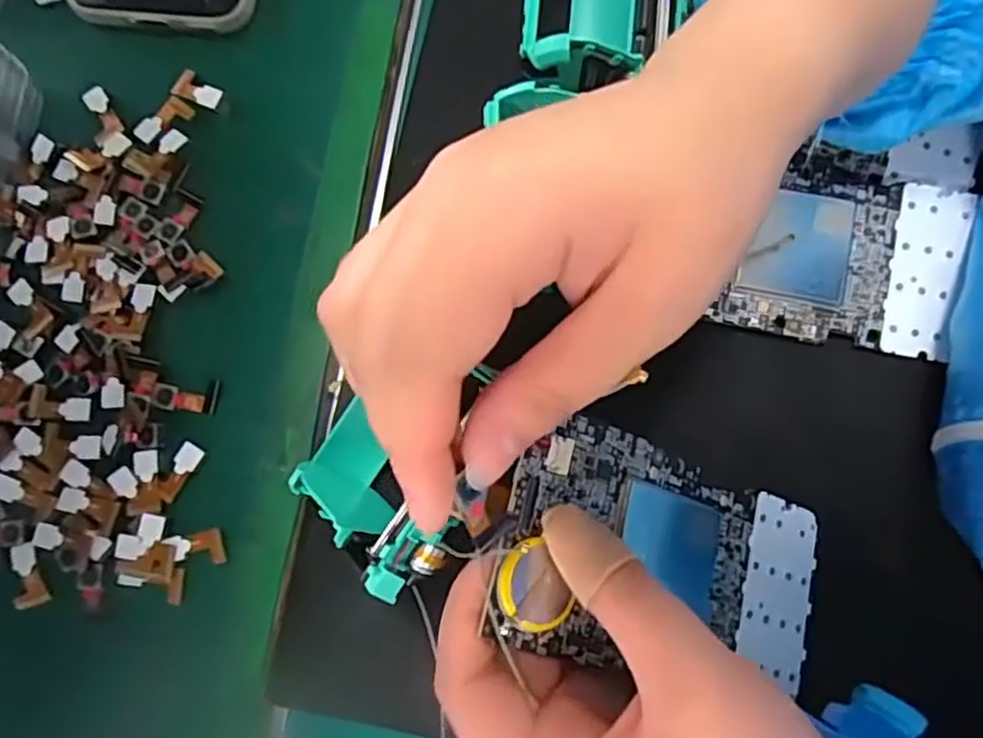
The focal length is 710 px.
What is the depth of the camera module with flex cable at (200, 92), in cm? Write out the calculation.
Edge pixels: (176, 80), (220, 102)
True size ≈ 2.0 cm
Size in the image = √((220 - 176)² + (102 - 80)²) = 49 px
Distance = focal length × true size / size in the image = 710 × 2.0 / 49 = 29.0 cm
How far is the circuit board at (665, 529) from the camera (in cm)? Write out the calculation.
Edge pixels: (507, 505), (814, 554)
True size ≈ 9.6 cm
Size in the image = √((814 - 507)² + (554 - 505)²) = 311 px
Distance = focal length × true size / size in the image = 710 × 9.6 / 311 = 21.9 cm
